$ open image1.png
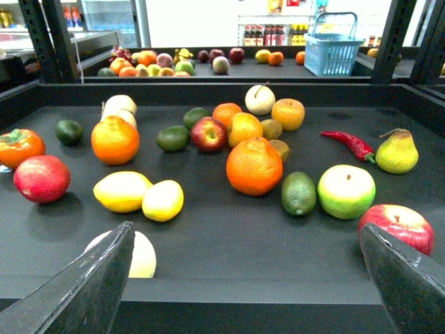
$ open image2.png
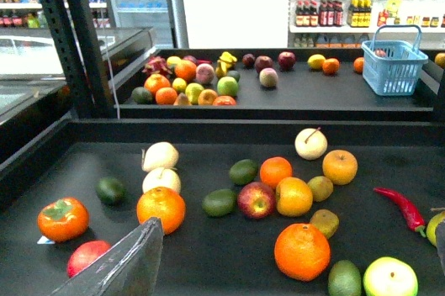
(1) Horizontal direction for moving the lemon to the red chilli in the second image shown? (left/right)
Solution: right
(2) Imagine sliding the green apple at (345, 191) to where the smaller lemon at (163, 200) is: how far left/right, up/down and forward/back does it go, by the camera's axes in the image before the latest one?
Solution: left by 11.1 in / down by 0.6 in / forward by 0.3 in
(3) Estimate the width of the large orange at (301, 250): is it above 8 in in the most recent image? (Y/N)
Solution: N
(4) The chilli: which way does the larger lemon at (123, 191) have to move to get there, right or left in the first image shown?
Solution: right
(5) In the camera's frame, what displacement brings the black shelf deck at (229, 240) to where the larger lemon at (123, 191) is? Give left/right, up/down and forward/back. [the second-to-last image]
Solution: left by 6.6 in / up by 2.8 in / forward by 0.9 in
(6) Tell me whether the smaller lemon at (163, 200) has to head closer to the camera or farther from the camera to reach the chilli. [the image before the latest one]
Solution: farther
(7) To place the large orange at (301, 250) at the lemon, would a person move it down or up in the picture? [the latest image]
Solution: up
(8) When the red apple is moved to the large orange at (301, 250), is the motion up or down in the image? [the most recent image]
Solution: down
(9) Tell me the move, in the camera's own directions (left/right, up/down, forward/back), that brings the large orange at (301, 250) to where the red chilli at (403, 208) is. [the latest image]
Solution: right by 9.7 in / up by 1.6 in / forward by 7.1 in
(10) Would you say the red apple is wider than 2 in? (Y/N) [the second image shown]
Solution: Y
